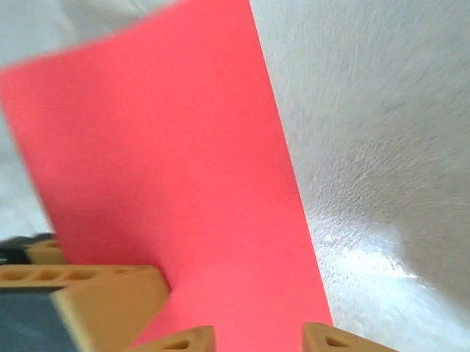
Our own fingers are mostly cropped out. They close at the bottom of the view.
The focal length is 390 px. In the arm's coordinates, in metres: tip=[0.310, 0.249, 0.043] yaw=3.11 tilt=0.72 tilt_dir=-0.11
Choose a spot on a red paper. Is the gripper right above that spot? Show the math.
Red paper: pixel (161, 165)
Spot straight below the gripper: (333, 279)
Error right in the image ≈ -0.069 m
Error up in the image ≈ 0.025 m
Image right, in the arm's axes = (cos(yaw), sin(yaw)) = (cos(3.11), sin(3.11)) = (-1.000, 0.032)
Image up, in the arm's axes = (-sin(yaw), cos(yaw)) = (-0.032, -1.000)
Move = error right · image right + error up · image up = -0.069 · (-1.000, 0.032) + 0.025 · (-0.032, -1.000) = (0.068, -0.027) m
New position = tip + move = (0.310, 0.249) + (0.068, -0.027) = (0.378, 0.222) m
Length of the move = √(0.068² + (-0.027)²) = 0.073 m
Lined up (within 0.02 m)? 0.073 ≥ 0.02, so no
